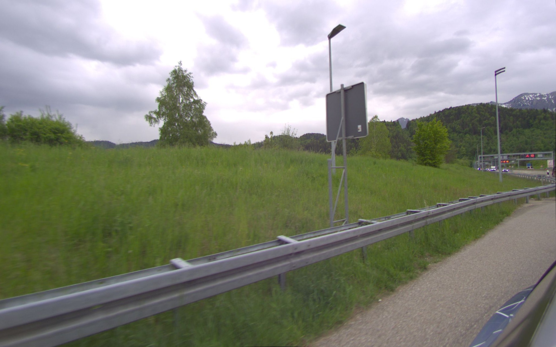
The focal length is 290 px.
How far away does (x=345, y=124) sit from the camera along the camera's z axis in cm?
566

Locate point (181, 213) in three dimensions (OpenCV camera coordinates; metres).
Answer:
(-1.62, 0.73, 5.02)

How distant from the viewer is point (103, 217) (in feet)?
13.0

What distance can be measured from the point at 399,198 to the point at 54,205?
378 inches

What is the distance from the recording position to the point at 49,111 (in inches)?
605

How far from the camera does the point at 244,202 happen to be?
6009 millimetres

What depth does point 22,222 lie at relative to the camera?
3.73m

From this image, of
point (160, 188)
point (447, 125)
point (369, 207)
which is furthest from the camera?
point (447, 125)

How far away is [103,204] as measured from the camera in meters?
4.17

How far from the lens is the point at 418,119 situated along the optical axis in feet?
114

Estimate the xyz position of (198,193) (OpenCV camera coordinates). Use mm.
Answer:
(-1698, 497, 6457)

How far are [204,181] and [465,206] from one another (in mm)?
6967

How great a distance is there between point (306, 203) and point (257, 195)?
4.54ft

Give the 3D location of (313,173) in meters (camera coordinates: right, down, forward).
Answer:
(1.59, 0.11, 11.51)

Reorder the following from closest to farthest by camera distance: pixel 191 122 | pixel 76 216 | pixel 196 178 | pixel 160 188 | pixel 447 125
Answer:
pixel 76 216 → pixel 160 188 → pixel 196 178 → pixel 191 122 → pixel 447 125

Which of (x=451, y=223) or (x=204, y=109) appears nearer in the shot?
(x=451, y=223)

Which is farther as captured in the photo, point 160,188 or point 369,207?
point 369,207

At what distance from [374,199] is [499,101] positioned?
2649 centimetres

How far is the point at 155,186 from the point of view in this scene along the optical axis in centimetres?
610

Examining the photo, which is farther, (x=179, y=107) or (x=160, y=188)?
(x=179, y=107)

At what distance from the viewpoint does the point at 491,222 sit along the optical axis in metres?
8.07

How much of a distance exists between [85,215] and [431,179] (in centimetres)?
1855

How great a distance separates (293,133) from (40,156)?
22.2 m
